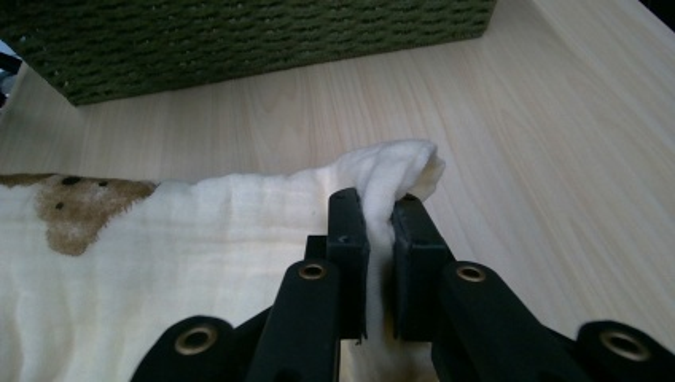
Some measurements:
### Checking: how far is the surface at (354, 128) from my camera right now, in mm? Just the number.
273

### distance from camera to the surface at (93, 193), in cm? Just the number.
9.5

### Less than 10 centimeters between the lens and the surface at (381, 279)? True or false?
True.

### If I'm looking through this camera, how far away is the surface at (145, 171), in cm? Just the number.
26.6

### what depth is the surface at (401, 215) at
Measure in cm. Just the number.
8.5

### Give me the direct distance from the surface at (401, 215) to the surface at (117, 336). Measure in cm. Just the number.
8.1

